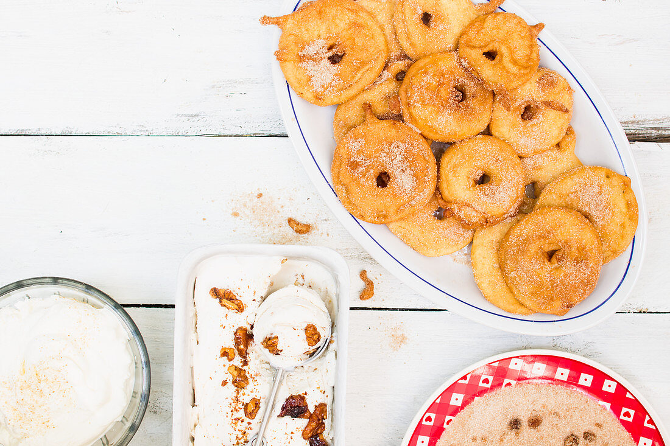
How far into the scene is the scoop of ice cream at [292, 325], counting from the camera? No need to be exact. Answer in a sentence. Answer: The z-distance from the camera to the scoop of ice cream at [292, 325] is 49 cm.
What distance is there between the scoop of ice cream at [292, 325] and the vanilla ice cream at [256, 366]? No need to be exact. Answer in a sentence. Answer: The vector from the scoop of ice cream at [292, 325] to the vanilla ice cream at [256, 366] has a length of 5 cm.
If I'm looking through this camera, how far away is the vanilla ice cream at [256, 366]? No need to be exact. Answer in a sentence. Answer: The estimated depth of the vanilla ice cream at [256, 366] from the camera is 51 cm.
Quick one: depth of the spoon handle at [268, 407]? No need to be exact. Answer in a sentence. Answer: The z-distance from the camera to the spoon handle at [268, 407] is 50 cm.
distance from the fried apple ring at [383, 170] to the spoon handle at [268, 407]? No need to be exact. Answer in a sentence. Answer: The actual distance between the fried apple ring at [383, 170] and the spoon handle at [268, 407] is close to 20 cm.
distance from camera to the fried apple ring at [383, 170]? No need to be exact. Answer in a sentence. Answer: The picture puts the fried apple ring at [383, 170] at a depth of 50 cm.
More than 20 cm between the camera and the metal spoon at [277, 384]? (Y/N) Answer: Y.
